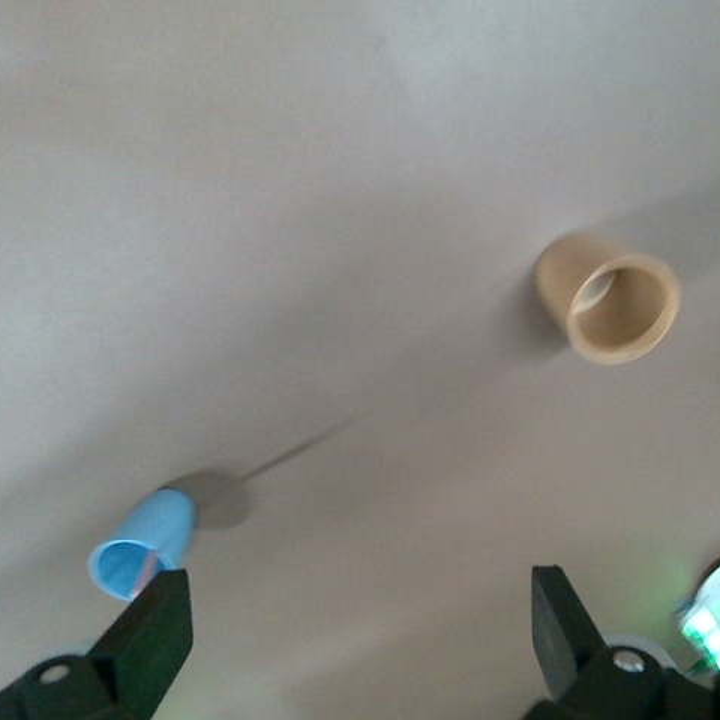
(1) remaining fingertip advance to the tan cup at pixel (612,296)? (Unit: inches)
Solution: 14.6
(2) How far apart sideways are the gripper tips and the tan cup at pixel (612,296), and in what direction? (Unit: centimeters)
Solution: right 20.6
